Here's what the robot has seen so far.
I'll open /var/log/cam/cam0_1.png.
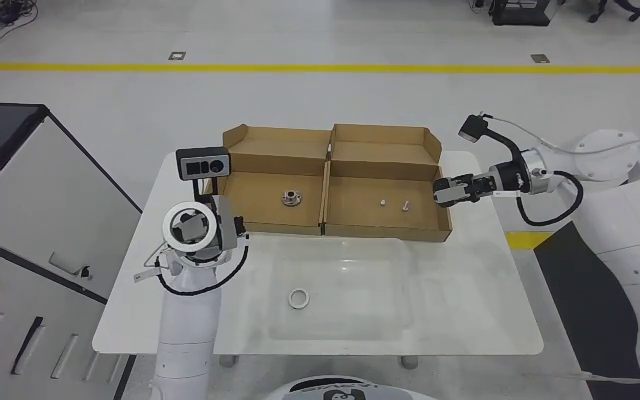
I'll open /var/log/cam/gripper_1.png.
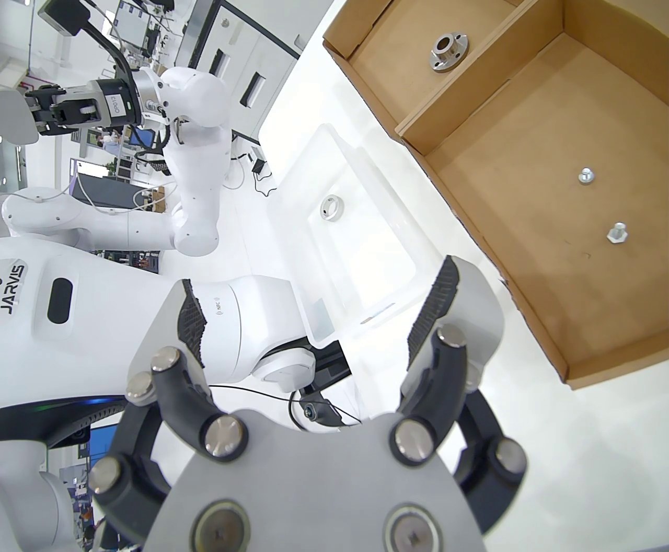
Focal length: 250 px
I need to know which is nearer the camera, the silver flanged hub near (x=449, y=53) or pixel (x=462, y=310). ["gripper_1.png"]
It looks like pixel (x=462, y=310) is nearer.
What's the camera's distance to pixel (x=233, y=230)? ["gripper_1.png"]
252.0 centimetres from the camera.
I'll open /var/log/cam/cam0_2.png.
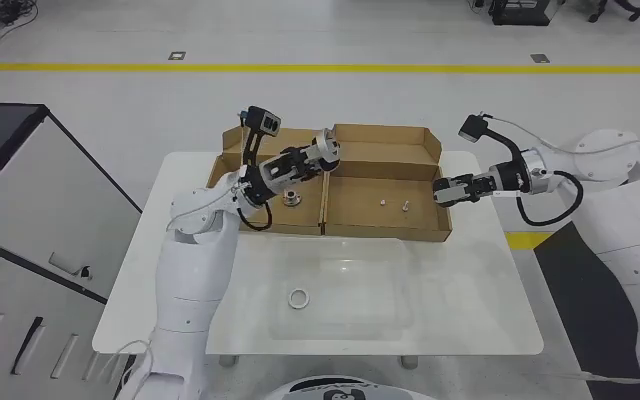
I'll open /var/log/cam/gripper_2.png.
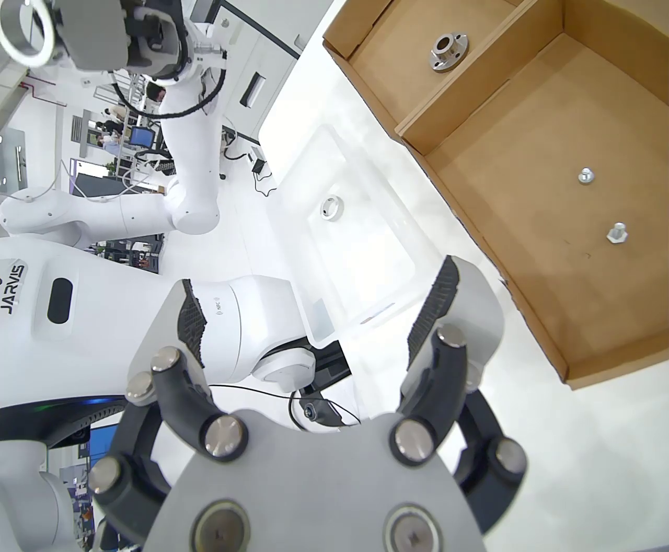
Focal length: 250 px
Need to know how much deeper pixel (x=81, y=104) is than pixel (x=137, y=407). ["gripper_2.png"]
About 376.5 centimetres further away.
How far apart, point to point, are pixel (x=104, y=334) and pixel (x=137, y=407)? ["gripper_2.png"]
Estimated: 36.8 centimetres.
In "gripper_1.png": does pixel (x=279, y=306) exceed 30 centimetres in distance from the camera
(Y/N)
Y
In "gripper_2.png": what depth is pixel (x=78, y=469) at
Around 226.1 centimetres.
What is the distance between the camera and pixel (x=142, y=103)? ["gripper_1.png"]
Looks like 31.5 centimetres.
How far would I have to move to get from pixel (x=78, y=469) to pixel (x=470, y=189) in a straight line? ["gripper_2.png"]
388.3 centimetres
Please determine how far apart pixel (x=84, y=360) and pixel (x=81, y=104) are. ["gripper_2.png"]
About 581.2 centimetres apart.
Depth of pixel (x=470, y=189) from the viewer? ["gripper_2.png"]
30.9 centimetres.
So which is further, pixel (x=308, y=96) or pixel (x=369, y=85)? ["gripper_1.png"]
The more distant is pixel (x=308, y=96).
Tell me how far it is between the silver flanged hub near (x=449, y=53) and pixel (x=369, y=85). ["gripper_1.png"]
Just about 15.7 centimetres.
